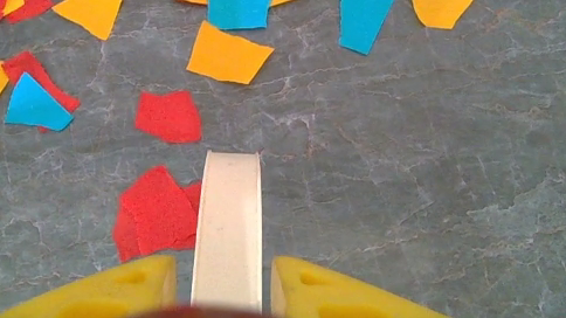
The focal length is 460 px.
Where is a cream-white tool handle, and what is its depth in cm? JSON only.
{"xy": [228, 229], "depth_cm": 15.8}
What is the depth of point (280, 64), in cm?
32.6
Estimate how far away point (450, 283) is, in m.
0.255
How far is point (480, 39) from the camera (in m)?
0.331
